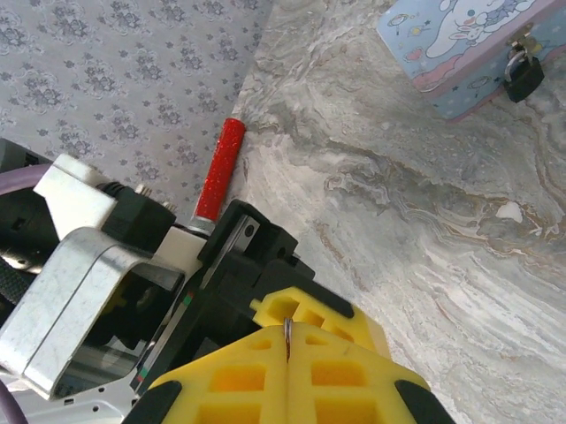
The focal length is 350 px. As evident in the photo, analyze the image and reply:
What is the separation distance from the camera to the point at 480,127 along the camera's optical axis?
0.353 m

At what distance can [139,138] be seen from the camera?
2.090 ft

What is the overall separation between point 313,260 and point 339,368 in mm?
386

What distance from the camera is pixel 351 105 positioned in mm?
481

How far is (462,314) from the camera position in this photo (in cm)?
32.0

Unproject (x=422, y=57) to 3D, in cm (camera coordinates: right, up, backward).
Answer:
(13.5, 15.1, -33.5)

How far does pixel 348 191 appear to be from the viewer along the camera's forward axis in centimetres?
44.6

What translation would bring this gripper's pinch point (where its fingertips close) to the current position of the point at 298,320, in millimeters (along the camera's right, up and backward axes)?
(4, -6, -38)

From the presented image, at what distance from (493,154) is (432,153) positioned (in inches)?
2.42

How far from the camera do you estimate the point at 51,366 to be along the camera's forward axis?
0.092 m

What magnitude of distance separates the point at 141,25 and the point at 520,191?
62.1 cm

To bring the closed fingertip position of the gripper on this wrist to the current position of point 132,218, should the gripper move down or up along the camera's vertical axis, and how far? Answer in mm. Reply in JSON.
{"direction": "up", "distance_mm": 34}

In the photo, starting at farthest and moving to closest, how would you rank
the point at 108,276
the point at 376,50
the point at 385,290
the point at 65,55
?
the point at 65,55 → the point at 376,50 → the point at 385,290 → the point at 108,276

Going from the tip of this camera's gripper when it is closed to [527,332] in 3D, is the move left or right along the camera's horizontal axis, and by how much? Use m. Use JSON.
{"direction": "right", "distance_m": 0.201}

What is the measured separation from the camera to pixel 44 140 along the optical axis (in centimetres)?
54.4

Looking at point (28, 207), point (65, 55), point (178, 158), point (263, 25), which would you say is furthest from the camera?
point (263, 25)

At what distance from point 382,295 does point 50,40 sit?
598 millimetres

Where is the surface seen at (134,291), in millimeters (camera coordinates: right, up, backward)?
(-52, -28, -119)

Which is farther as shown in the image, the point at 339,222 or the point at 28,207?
the point at 339,222

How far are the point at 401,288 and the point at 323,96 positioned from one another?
308mm

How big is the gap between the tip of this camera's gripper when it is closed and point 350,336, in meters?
0.040

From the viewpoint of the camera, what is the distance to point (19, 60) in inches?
19.73

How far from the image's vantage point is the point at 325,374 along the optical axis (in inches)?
2.84

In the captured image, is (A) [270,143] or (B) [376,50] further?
(A) [270,143]

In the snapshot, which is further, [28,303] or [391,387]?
[28,303]

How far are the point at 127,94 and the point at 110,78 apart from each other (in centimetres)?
3.5

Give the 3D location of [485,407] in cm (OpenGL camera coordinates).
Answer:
(17.1, -16.6, -29.0)
